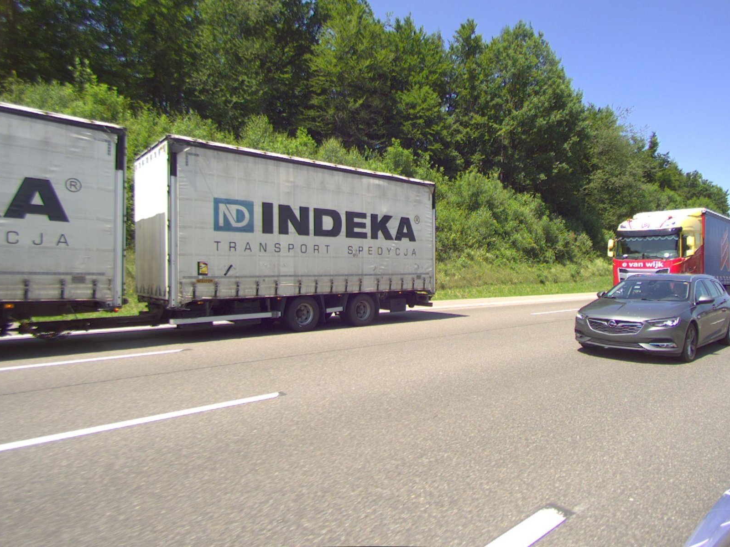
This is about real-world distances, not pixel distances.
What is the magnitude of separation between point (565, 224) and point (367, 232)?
3613 centimetres

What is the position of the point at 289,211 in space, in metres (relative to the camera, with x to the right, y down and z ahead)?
(-1.76, -1.39, 10.54)

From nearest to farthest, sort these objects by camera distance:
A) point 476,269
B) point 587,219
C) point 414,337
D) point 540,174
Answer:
point 414,337
point 476,269
point 540,174
point 587,219

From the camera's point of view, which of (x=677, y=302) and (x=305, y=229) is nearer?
(x=677, y=302)

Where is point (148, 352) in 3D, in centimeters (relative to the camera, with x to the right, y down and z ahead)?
(-378, 133, 805)

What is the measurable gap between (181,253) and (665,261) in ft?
54.7

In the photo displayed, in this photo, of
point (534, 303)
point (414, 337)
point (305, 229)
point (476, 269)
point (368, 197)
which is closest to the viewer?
point (414, 337)

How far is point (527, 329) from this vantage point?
11.3 metres

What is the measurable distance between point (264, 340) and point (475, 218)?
1132 inches

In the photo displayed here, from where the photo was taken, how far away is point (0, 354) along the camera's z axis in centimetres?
747

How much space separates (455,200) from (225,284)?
102ft

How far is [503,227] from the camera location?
37.7m

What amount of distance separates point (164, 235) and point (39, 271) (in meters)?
3.08

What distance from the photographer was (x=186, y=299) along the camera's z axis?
368 inches

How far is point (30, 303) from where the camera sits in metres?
7.80

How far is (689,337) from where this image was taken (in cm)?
734

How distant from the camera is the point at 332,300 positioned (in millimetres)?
13101

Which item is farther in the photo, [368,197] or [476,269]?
[476,269]

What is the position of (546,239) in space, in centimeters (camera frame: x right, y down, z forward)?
(1708, -313, 4207)

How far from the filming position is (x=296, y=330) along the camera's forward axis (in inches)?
430

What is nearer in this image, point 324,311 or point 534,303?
point 324,311

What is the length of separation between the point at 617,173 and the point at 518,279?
134 feet

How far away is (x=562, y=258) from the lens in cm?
4162
